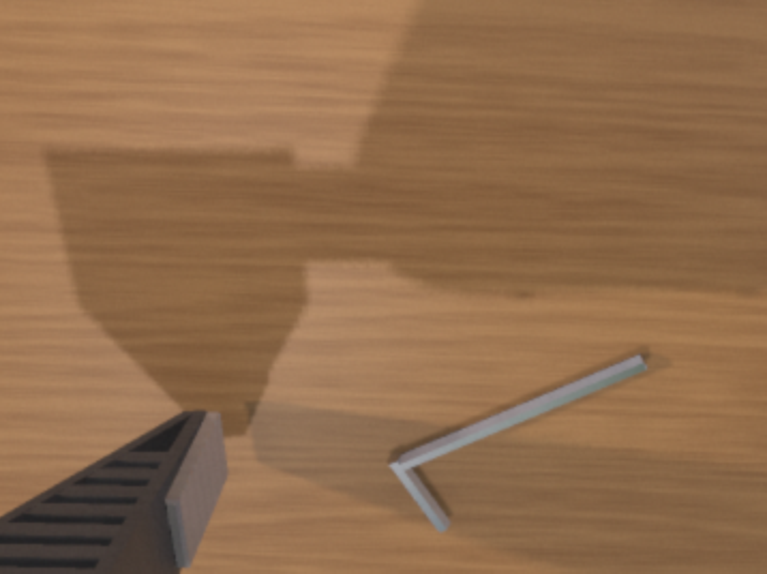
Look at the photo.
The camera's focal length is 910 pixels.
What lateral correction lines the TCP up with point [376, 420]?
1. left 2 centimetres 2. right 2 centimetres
1
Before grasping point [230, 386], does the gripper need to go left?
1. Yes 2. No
1
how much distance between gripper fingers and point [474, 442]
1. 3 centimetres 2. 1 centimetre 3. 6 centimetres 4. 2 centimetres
2
